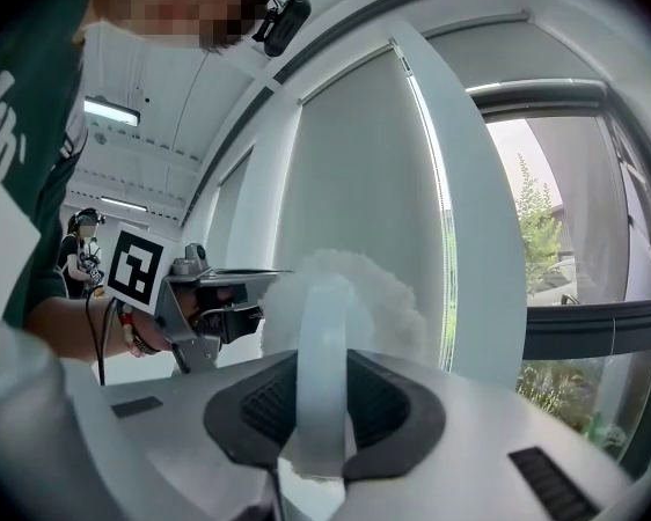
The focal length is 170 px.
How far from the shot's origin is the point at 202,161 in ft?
6.812

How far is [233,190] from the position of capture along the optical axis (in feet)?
5.488

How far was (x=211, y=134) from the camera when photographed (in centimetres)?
161.1

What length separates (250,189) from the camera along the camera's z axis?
0.886 metres

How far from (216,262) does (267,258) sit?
1112mm

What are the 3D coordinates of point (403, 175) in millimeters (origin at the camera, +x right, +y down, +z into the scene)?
(236, -259, 473)

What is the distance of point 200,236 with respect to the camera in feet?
6.813

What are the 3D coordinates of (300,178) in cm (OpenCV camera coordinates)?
(-13.0, -42.0, 85.0)

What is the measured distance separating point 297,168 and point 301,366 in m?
0.996

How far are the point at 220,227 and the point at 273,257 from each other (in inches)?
49.32

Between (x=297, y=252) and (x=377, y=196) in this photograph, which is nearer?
(x=377, y=196)

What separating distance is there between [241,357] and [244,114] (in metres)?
2.078

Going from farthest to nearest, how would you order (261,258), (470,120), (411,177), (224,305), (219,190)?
(219,190)
(261,258)
(411,177)
(470,120)
(224,305)

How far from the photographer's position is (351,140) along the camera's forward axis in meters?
0.651

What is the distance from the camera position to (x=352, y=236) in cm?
56.4

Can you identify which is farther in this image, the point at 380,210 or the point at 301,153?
the point at 301,153

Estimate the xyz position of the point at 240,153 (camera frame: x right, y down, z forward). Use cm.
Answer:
(-91.7, -114.4, 160.5)

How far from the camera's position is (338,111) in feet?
2.486

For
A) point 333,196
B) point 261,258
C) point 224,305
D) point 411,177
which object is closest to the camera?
point 224,305

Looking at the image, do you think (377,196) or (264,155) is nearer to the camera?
(377,196)

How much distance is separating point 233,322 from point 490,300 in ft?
1.380

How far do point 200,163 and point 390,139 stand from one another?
278.9cm

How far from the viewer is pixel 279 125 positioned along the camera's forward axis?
945mm
